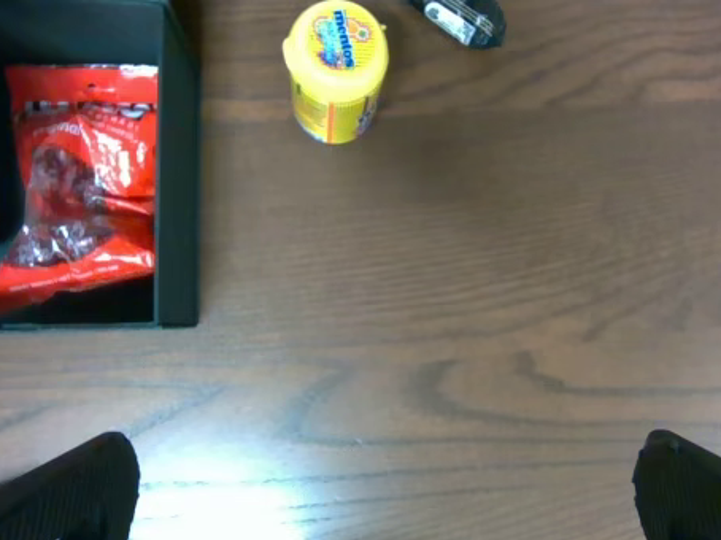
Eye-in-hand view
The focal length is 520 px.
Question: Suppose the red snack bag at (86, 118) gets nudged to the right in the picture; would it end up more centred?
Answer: yes

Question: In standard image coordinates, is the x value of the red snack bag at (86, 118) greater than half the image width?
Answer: no

